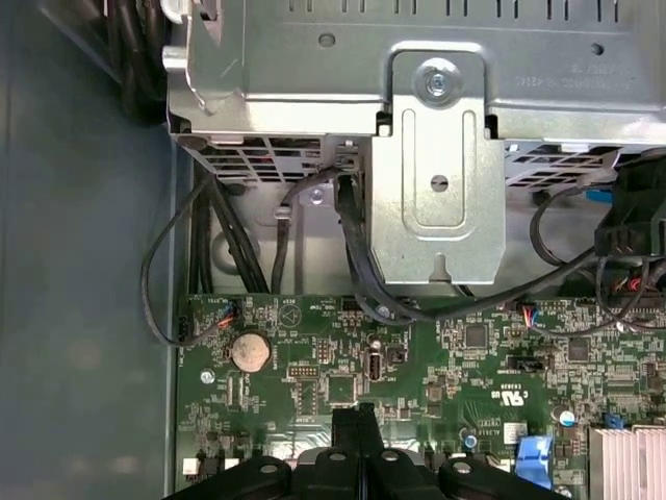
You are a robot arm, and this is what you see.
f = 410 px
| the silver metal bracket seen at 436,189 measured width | 4.8 centimetres |
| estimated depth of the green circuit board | 22.3 centimetres |
